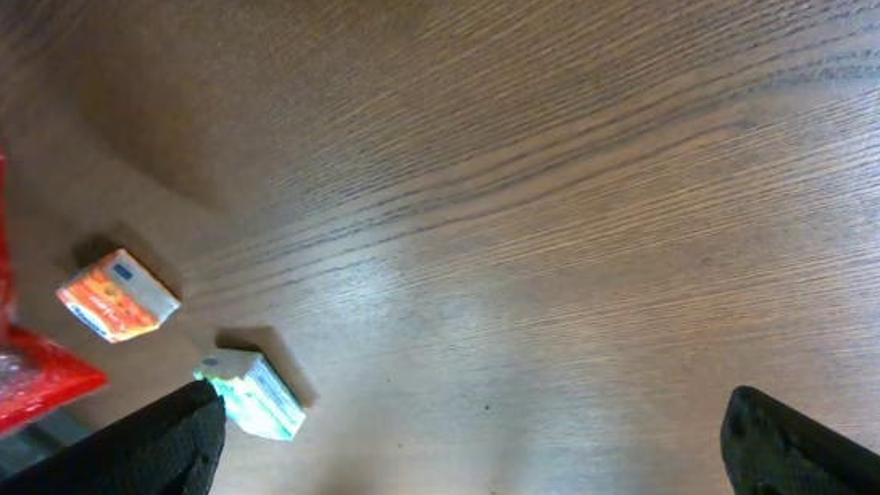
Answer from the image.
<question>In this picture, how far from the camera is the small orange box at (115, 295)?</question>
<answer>Approximately 33.2 centimeters</answer>
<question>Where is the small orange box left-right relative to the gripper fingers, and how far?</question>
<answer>22.9 centimeters to the left</answer>
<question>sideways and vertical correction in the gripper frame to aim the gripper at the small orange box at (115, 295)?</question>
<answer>22.9 centimeters to the left and 11.1 centimeters down</answer>
